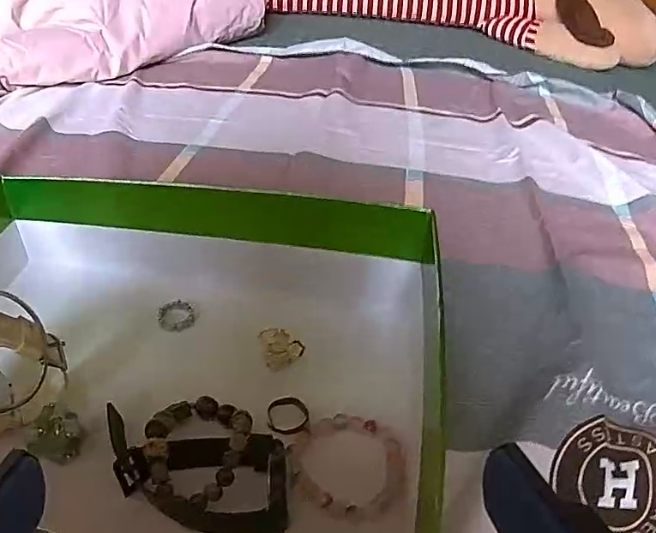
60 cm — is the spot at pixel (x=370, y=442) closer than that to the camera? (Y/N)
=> Y.
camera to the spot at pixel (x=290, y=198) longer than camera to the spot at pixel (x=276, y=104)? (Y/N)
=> N.
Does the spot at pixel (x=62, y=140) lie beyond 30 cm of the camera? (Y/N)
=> Y.
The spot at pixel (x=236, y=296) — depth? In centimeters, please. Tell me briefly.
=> Close to 32 cm.
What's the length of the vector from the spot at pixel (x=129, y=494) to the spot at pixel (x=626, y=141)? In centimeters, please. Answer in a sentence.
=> It comes to 64 cm.
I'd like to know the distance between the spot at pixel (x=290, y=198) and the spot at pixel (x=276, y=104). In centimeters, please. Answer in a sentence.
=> It comes to 32 cm.
